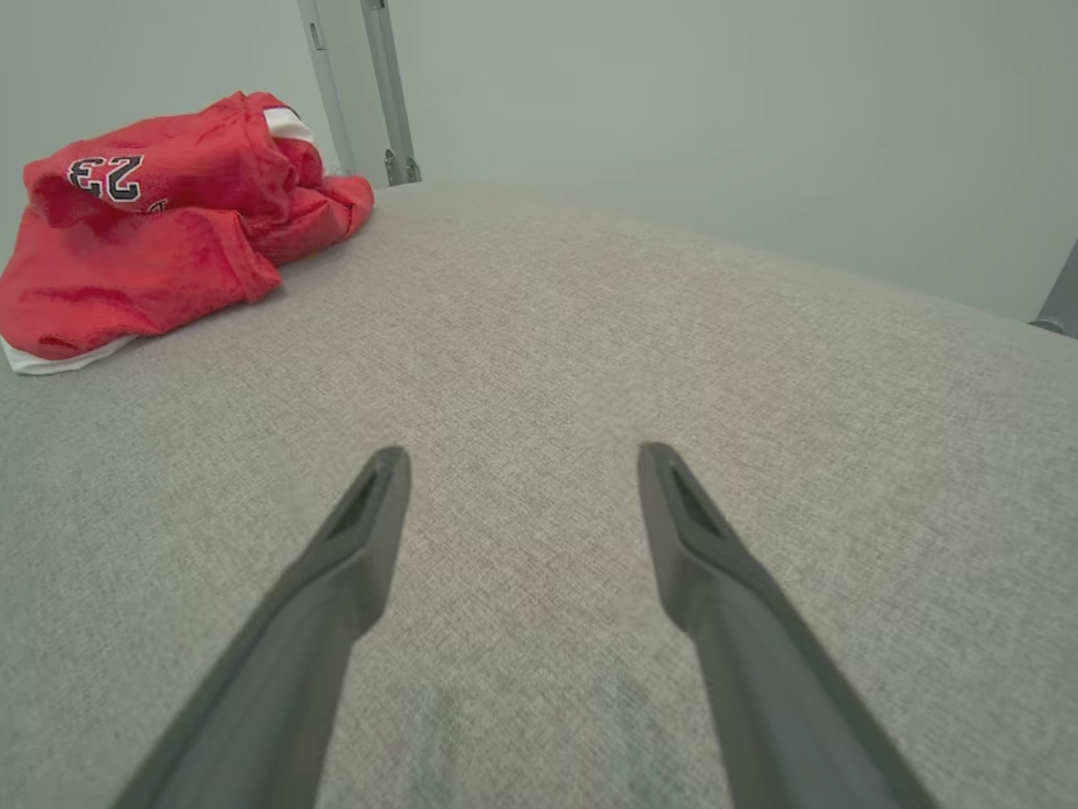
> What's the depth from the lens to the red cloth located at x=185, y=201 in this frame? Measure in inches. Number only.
12.5
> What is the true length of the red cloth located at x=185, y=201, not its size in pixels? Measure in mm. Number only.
207
